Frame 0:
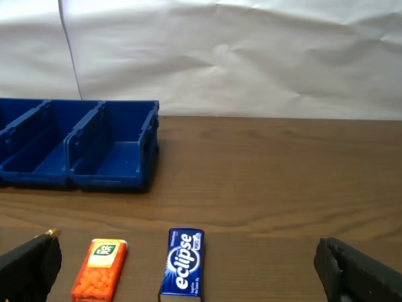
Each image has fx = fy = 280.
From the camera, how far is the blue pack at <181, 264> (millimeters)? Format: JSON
{"answer_mm": 249}
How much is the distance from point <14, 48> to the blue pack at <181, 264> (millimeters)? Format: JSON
{"answer_mm": 570}
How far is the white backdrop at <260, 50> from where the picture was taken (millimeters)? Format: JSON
{"answer_mm": 538}
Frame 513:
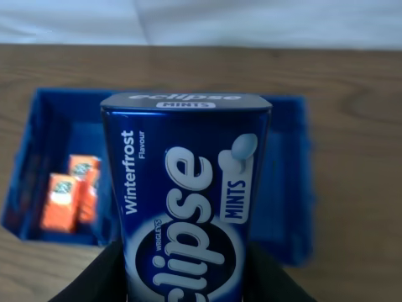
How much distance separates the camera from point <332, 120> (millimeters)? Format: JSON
{"answer_mm": 369}
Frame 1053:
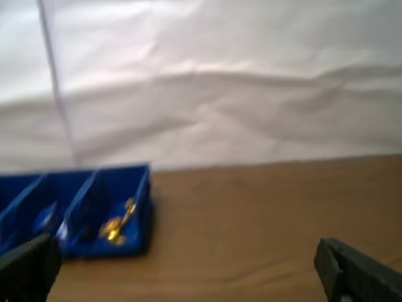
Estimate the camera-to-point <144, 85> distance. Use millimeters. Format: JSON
{"answer_mm": 563}
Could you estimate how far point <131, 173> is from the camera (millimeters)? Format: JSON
{"answer_mm": 510}
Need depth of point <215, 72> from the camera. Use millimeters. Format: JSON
{"answer_mm": 560}
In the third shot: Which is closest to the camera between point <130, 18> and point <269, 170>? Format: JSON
{"answer": "point <130, 18>"}
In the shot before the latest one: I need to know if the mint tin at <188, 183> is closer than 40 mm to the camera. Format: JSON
{"answer": false}
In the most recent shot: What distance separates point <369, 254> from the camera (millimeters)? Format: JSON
{"answer_mm": 385}
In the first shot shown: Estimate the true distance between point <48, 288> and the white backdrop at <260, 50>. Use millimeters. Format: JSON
{"answer_mm": 538}
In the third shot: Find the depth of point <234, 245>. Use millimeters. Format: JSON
{"answer_mm": 417}
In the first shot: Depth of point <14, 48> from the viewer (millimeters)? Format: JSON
{"answer_mm": 551}
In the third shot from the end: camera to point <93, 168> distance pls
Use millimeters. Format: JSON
{"answer_mm": 412}
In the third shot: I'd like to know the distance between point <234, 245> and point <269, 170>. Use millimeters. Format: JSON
{"answer_mm": 257}
